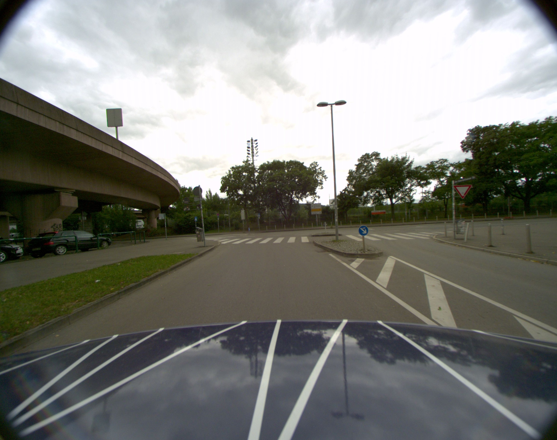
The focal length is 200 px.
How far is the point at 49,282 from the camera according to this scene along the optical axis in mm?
5517

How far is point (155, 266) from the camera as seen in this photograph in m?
6.84

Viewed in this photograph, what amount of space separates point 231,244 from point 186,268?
22.4 ft

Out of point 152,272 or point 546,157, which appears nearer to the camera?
point 152,272

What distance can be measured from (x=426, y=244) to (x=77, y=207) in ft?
84.9

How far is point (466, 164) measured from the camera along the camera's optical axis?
3669 cm

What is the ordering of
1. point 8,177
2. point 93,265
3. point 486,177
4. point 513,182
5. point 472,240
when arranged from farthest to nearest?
point 486,177
point 513,182
point 8,177
point 472,240
point 93,265

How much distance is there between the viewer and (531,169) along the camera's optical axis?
1179 inches

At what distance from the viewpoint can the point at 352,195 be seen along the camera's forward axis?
35957mm

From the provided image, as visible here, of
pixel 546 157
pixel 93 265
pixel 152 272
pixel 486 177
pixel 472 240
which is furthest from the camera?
pixel 486 177

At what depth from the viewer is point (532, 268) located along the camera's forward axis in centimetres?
547

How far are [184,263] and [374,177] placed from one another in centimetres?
3388

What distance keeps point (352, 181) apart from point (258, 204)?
18931mm

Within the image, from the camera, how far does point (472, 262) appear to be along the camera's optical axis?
21.2ft

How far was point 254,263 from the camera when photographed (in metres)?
7.66

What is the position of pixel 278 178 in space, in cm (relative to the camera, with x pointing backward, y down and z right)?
(-3252, -724, -15)

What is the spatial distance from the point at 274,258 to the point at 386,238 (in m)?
9.45

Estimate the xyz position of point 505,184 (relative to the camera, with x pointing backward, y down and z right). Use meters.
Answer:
(-31.55, -6.04, 36.40)

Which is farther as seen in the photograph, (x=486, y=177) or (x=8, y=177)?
(x=486, y=177)

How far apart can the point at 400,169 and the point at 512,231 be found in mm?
22060

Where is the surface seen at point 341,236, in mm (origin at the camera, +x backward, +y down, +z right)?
(-17235, 1248, 5429)

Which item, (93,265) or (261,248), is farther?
(261,248)

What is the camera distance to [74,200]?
16.3 m
